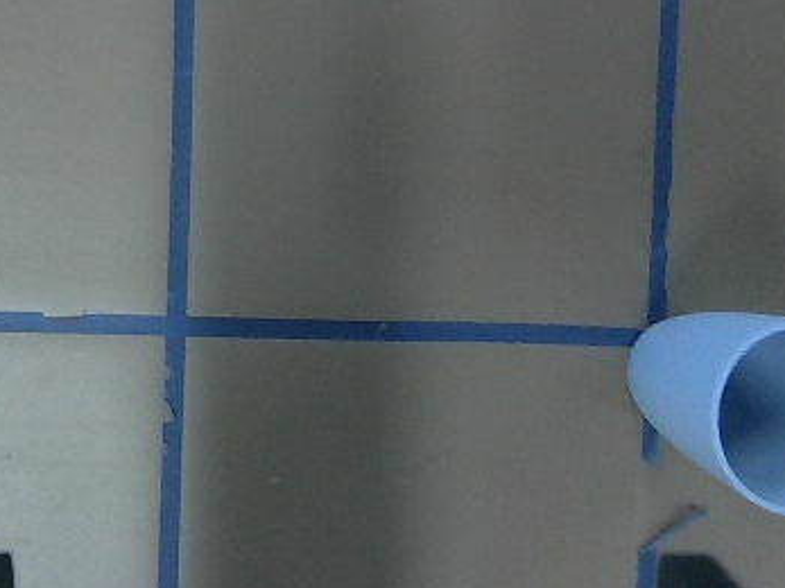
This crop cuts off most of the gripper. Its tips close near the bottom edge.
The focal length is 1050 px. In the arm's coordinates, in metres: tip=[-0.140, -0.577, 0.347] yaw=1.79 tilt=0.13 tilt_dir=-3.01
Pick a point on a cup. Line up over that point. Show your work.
Cup: pixel (774, 401)
Where the gripper would land: (264, 337)
Offset right in the picture: about 0.241 m
Offset up in the picture: about -0.032 m
Picture right, in the arm's axes = (cos(yaw), sin(yaw)) = (cos(1.79), sin(1.79)) = (-0.217, 0.976)
Picture up, in the arm's axes = (-sin(yaw), cos(yaw)) = (-0.976, -0.217)
Move = offset right * picture right + offset up * picture up = 0.241 * (-0.217, 0.976) + (-0.032) * (-0.976, -0.217) = (-0.021, 0.242) m
New position = tip + move = (-0.140, -0.577) + (-0.021, 0.242) = (-0.161, -0.335) m
Length of the move = sqrt((-0.021)^2 + 0.242^2) = 0.243 m
Lined up already (within 0.02 m)? 0.243 >= 0.02, so no
